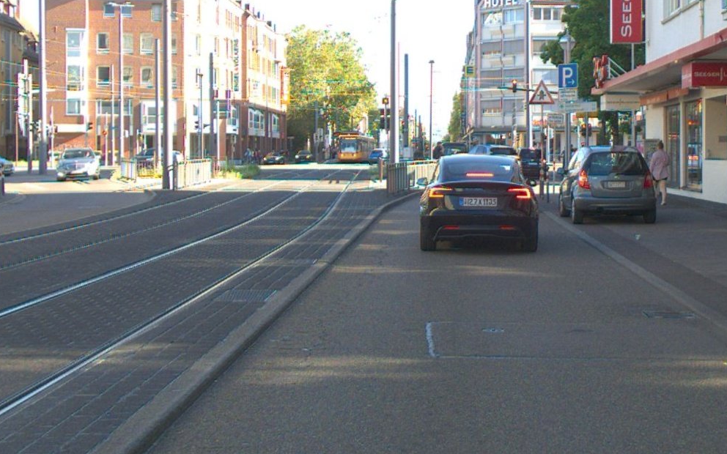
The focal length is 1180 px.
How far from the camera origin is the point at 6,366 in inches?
325

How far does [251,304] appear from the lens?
11.4m

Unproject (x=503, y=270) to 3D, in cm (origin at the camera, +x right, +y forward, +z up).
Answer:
(183, 1540, -54)

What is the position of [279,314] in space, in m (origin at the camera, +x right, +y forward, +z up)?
(-0.75, 10.91, -0.75)

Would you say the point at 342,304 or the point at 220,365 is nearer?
the point at 220,365

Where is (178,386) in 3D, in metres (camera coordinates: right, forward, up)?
(-1.12, 7.46, -0.93)

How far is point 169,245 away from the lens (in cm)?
1854

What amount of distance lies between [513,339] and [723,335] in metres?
1.93

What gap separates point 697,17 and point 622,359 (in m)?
24.4

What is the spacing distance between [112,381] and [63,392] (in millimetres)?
380

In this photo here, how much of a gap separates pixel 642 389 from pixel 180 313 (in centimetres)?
462

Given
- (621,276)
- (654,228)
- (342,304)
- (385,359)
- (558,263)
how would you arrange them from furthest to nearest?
(654,228)
(558,263)
(621,276)
(342,304)
(385,359)

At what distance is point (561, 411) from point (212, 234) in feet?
47.4

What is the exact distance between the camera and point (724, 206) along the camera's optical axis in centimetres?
2849

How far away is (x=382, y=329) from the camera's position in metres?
10.3

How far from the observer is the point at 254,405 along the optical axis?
7315mm

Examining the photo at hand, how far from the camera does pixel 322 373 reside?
831cm

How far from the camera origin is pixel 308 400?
7.34m

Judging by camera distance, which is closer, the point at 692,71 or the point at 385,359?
the point at 385,359

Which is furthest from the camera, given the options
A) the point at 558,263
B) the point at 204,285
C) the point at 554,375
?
the point at 558,263

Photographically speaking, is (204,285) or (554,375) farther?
(204,285)

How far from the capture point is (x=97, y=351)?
884 cm

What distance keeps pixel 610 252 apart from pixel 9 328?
407 inches
